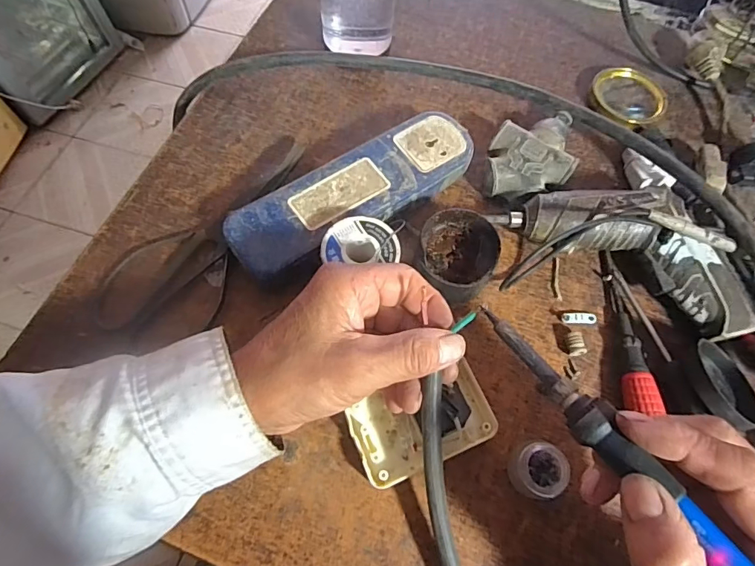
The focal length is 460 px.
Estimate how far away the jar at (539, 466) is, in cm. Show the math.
Endpoints: (507, 470), (571, 470)
Physical span: about 4.0 cm
Span in the image = 571 - 507 = 64 px
Depth = focal length * physical span / span in the image = 460 * 4.0 / 64 = 28.8 cm
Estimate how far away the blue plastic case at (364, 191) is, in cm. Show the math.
Endpoints: (233, 255), (468, 133)
Physical span: about 20.4 cm
Span in the image = sqrt((468 - 233)^2 + (255 - 133)^2) = 265 px
Depth = focal length * physical span / span in the image = 460 * 20.4 / 265 = 35.4 cm
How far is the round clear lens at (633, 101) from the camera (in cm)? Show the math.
Endpoints: (588, 97), (667, 98)
Physical span: about 7.3 cm
Span in the image = sqrt((667 - 588)^2 + (98 - 97)^2) = 79 px
Depth = focal length * physical span / span in the image = 460 * 7.3 / 79 = 42.5 cm
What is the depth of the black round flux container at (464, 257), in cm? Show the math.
Endpoints: (457, 207), (457, 306)
Physical span: about 7.3 cm
Span in the image = 306 - 207 = 99 px
Depth = focal length * physical span / span in the image = 460 * 7.3 / 99 = 33.9 cm
